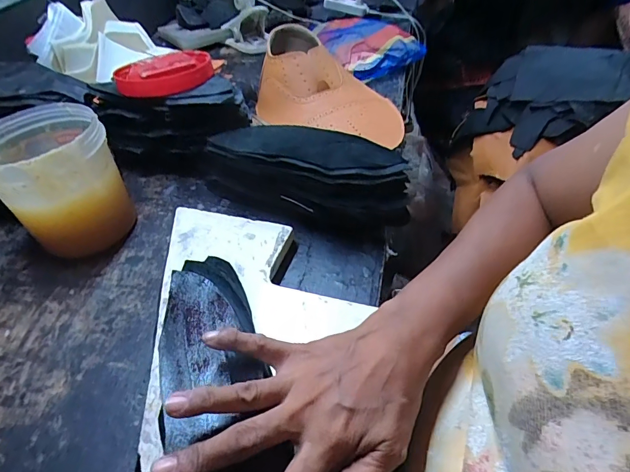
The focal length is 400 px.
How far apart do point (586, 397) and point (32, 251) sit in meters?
0.529

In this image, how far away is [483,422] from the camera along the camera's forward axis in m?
0.230

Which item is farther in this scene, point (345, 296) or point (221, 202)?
point (221, 202)

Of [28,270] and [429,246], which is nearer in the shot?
[28,270]

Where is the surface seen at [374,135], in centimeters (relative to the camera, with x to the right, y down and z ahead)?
(8.5, -14.4, 57.3)

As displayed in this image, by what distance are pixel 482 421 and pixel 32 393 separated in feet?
1.152

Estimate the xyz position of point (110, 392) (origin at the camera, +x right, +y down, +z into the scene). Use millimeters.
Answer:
(-170, 130, 333)

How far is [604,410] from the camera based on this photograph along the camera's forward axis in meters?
0.153

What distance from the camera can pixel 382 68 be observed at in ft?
2.318

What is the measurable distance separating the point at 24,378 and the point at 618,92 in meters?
1.106

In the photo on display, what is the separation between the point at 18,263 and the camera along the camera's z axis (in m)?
0.450

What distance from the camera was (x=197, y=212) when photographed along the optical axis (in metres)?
0.459

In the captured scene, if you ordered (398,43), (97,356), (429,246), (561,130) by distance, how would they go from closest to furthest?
(97,356)
(398,43)
(561,130)
(429,246)

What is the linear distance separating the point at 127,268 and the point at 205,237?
0.093 meters

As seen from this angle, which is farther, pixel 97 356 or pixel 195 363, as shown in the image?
pixel 97 356

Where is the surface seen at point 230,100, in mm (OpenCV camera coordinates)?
(-97, -155, 460)

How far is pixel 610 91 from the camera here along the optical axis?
2.792 feet

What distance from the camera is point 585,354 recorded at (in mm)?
164

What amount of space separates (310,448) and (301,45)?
2.023 ft

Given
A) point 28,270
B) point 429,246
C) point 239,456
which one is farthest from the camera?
point 429,246

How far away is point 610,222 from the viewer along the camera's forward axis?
17.4 centimetres

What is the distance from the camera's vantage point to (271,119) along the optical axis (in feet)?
2.065

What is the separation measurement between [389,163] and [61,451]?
1.238ft
